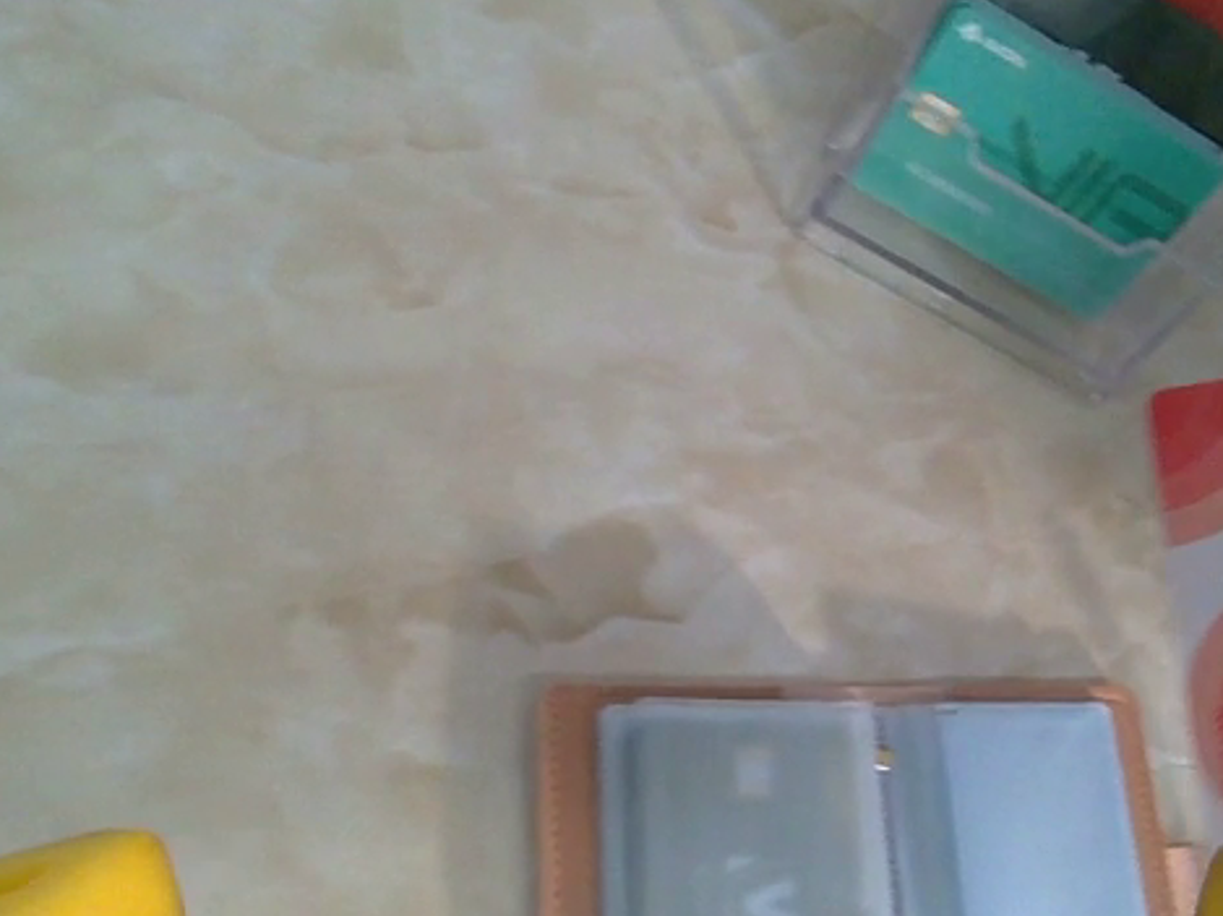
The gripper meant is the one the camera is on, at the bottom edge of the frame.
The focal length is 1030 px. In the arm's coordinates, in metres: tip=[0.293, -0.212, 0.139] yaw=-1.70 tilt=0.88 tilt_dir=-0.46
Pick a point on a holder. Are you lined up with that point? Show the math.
Holder: at (867, 901)
Going straight down, the gripper lands at: (453, 900)
Gap right in the picture ≈ 0.087 m
Gap up in the picture ≈ 0.000 m
Picture right, in the arm's axes = (cos(yaw), sin(yaw)) = (cos(-1.70), sin(-1.70)) = (-0.129, -0.992)
Picture up, in the arm's axes = (-sin(yaw), cos(yaw)) = (0.992, -0.129)
Move = gap right * picture right + gap up * picture up = 0.087 * (-0.129, -0.992) + 0.000 * (0.992, -0.129) = (-0.011, -0.086) m
Goal = tip + move = (0.293, -0.212) + (-0.011, -0.086) = (0.282, -0.298) m
Length of the move = sqrt((-0.011)^2 + (-0.086)^2) = 0.087 m
Lined up (within 0.02 m)? 0.087 >= 0.02, so no
